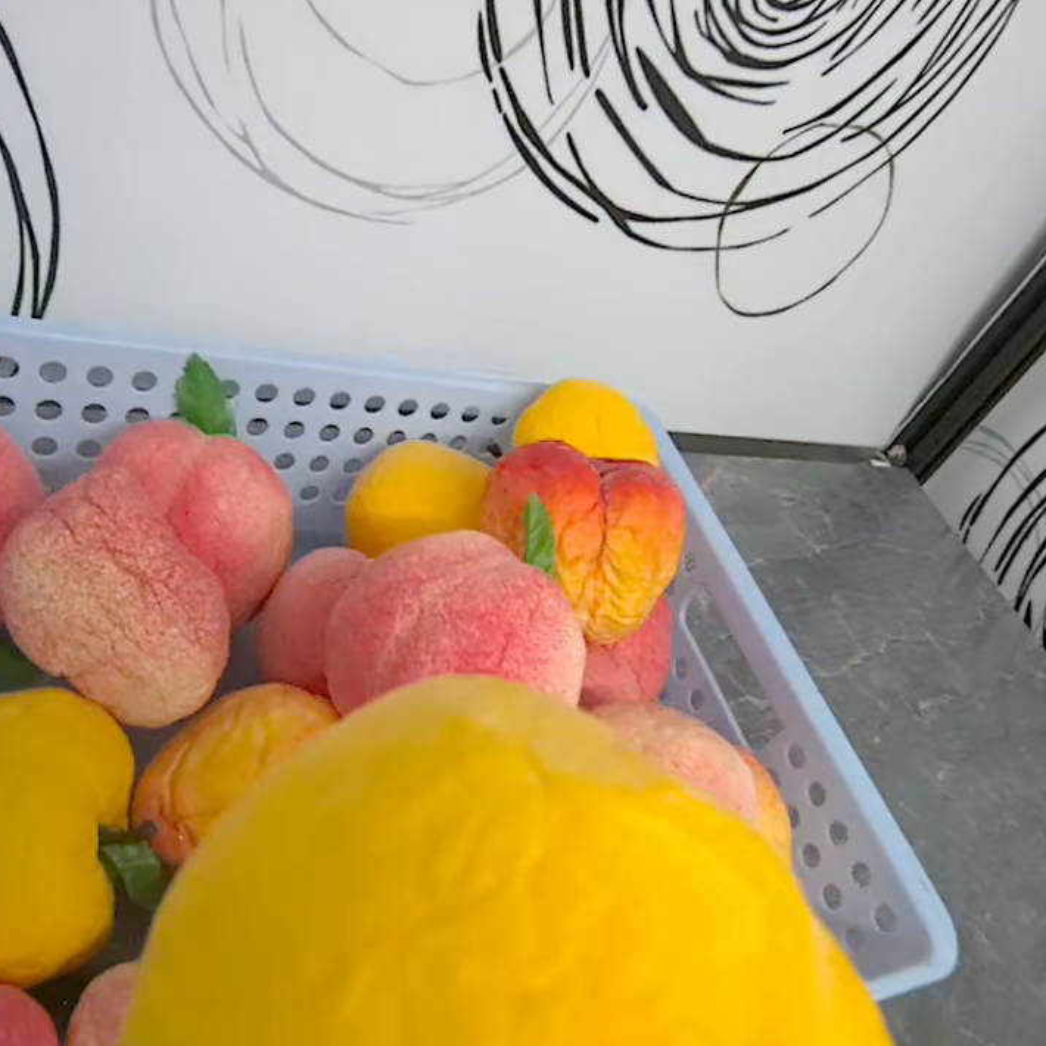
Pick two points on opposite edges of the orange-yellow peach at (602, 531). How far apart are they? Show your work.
Actual span: about 6.6 cm
Opposite edges: (523, 446), (662, 595)
Apparent span = sqrt((662 - 523)^2 + (595 - 446)^2) = 204 px
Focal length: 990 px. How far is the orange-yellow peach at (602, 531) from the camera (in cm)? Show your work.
Distance = focal length * actual span / apparent span = 990 * 6.6 / 204 = 32.0 cm
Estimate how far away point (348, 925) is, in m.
0.063
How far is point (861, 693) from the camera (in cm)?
52.4
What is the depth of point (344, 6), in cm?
40.2
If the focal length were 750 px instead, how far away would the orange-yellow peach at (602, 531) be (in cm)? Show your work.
Distance = focal length * actual span / apparent span = 750 * 6.6 / 204 = 24.3 cm
